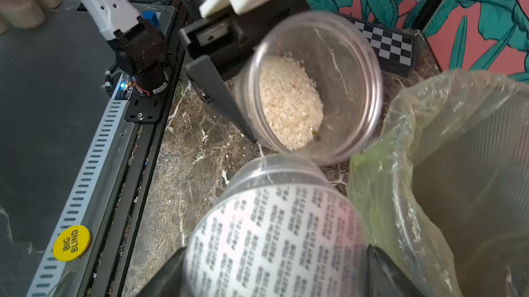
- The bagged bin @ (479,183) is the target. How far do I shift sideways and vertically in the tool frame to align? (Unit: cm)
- right 27.2 cm; down 11.4 cm
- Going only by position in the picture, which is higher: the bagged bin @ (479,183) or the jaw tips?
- the bagged bin @ (479,183)
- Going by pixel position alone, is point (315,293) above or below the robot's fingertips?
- below
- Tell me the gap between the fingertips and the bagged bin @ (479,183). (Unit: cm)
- 34.9 cm
